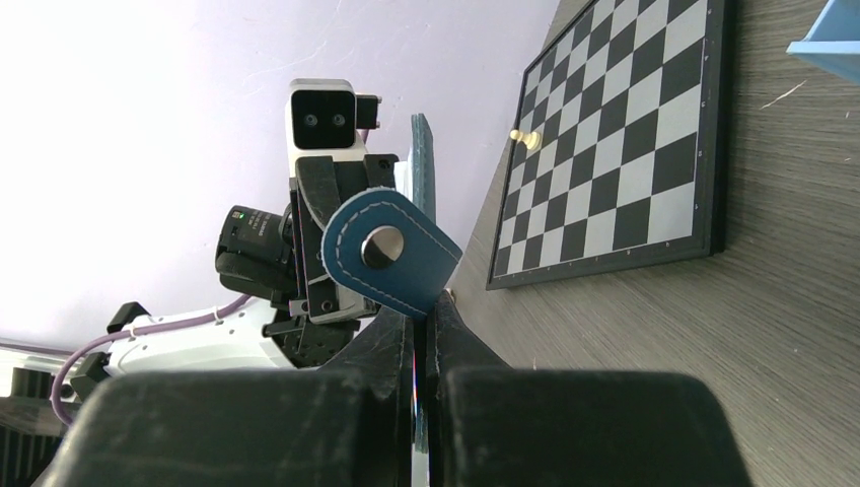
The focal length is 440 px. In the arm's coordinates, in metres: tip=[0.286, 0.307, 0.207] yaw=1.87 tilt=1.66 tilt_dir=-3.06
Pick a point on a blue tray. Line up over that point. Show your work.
Blue tray: pixel (829, 48)
Going straight down, the gripper lands at: (823, 414)
Error right in the picture ~ 0.117 m
Error up in the picture ~ 0.059 m
Picture right, in the arm's axes = (cos(yaw), sin(yaw)) = (cos(1.87), sin(1.87)) = (-0.295, 0.956)
Picture up, in the arm's axes = (-sin(yaw), cos(yaw)) = (-0.956, -0.295)
Move = error right * picture right + error up * picture up = 0.117 * (-0.295, 0.956) + 0.059 * (-0.956, -0.295) = (-0.091, 0.094) m
Target = tip + move = (0.286, 0.307) + (-0.091, 0.094) = (0.195, 0.401) m
Length of the move = sqrt((-0.091)**2 + 0.094**2) = 0.131 m
Lined up already (within 0.02 m)? 0.131 >= 0.02, so no
